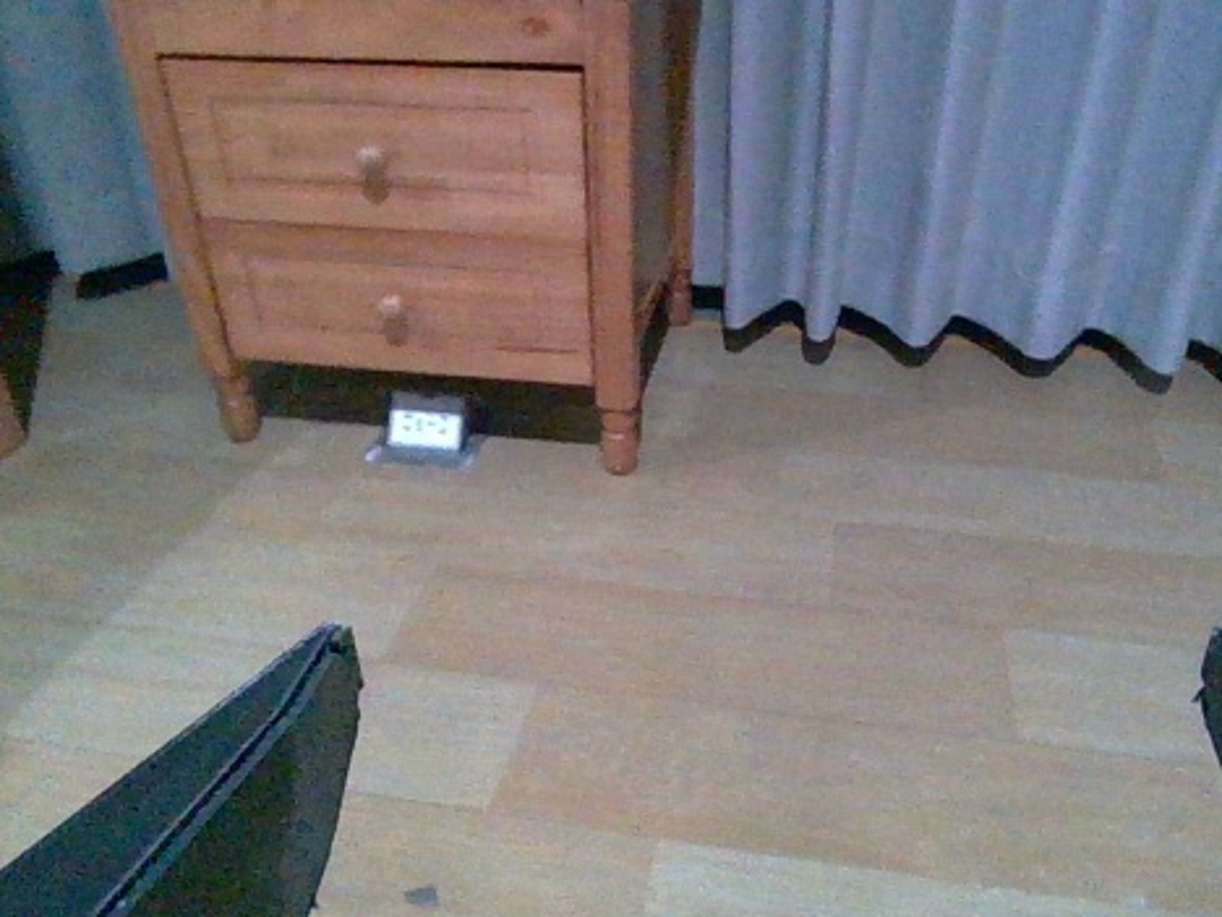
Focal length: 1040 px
- What's the span of the drawer at (291,142) along its longest direction in metres?
- About 0.368 metres.
- Judging by the image, how wide do you think the drawer at (291,142) is in metres?
- About 0.141 metres.
- Measure the nightstand at (419,142) to the drawer at (291,142), straight line. I need it in metres.
- About 0.118 metres.
- Distance of the drawer at (291,142) from the lens in metres?
- About 0.912 metres.
